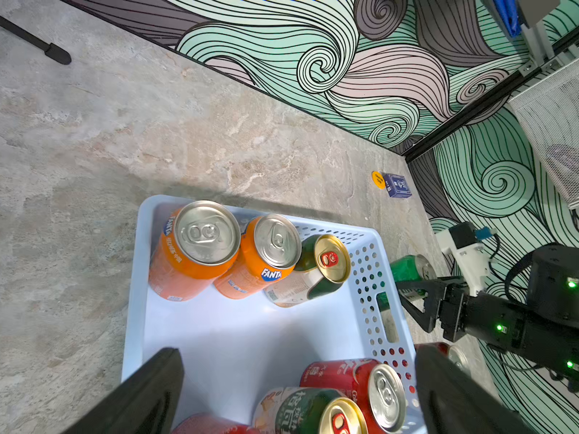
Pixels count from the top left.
> Going 4 centimeters along the direction the fingers point: short of the red can at (366,378) still? Return a boolean.
True
> How much should the hand move up or down, in its own frame, to line up with the red can at (366,378)? Answer in a sentence.
According to the wrist camera, the red can at (366,378) sits relative to the claw's center line at 15 centimeters down.
> Operator question: is the orange can at (271,246) on the right of the gripper? Return a boolean.
False
> How far to the side of the end effector does the basket at (248,344) lie? Answer in a sentence.
The lateral shift required before the jaws line up with the basket at (248,344) is 6 centimeters left.
> Are the gripper fingertips closer than 40 centimeters to the gold-topped can at (320,273)? Return a boolean.
True
> After going 20 centimeters forward, am I still short of the orange can at (271,246)? Return a boolean.
False
> Determine whether the red can at (366,378) is positioned to the right of the gripper in the frame. Return a boolean.
True
